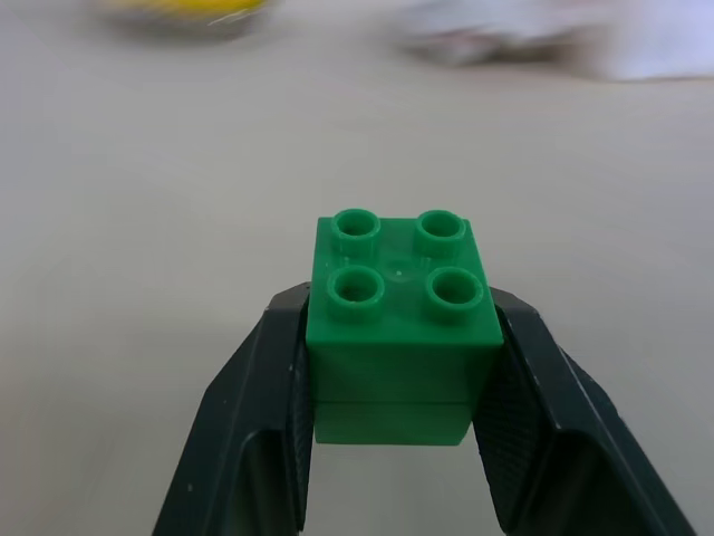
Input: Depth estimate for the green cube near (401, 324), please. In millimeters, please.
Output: 72 millimeters
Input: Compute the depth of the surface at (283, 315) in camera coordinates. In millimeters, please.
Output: 74 millimeters
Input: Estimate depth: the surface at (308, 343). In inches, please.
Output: 2.8 inches
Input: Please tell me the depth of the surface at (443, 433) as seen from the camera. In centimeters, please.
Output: 8.6 centimeters
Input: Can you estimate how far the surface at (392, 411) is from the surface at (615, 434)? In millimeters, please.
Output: 36 millimeters
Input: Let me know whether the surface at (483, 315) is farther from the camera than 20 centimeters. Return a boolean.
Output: false
